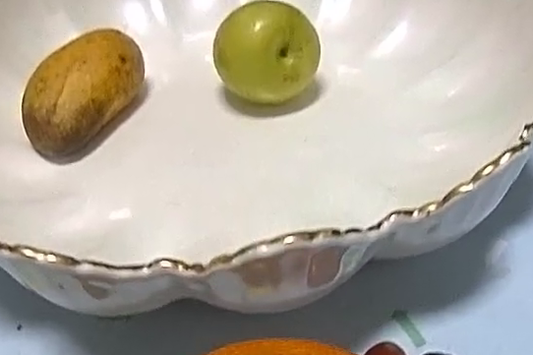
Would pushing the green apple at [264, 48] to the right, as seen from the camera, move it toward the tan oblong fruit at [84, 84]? no
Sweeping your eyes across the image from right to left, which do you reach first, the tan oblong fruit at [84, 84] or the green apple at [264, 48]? the green apple
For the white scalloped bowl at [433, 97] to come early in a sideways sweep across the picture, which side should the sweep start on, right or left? right
